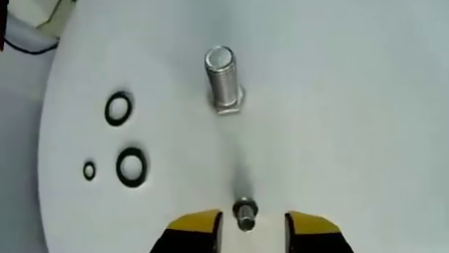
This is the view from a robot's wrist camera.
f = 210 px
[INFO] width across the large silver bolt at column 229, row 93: 2 cm
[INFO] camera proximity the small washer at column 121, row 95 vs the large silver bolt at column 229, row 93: the large silver bolt
